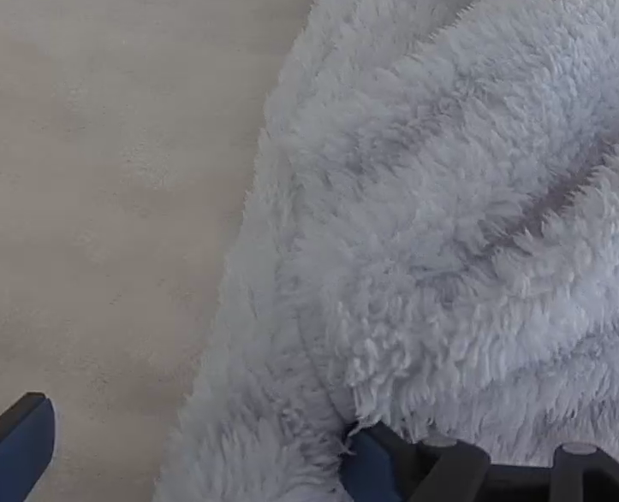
(1) Of point (60, 286) and point (410, 381), which is a longer way from the camera? Use a full sentence.
Solution: Of point (60, 286) and point (410, 381), the one farther from the camera is point (60, 286).
(2) Could you work out the distance between point (356, 345) and point (14, 219), in inches? Round it. Use a full sentence.
Solution: Taking depth into account, point (356, 345) and point (14, 219) are 4 inches apart.
(3) Which is nearest the camera out of point (356, 345) and point (93, 380)? Use a full sentence.
Solution: Between point (356, 345) and point (93, 380), the one closer to the camera is point (356, 345).
(4) Find which of point (555, 493) and point (14, 219) lies farther from the camera. Use a full sentence.
Solution: When point (555, 493) and point (14, 219) are compared by camera distance, the farther is point (14, 219).
(5) For this image, is point (275, 491) less than 7 inches away from the camera?
Solution: Yep
(6) How long would a straight line from point (410, 381) to point (93, 380) be, in inches? Round it. Use a full sentence.
Solution: Point (410, 381) and point (93, 380) are 3 inches apart.
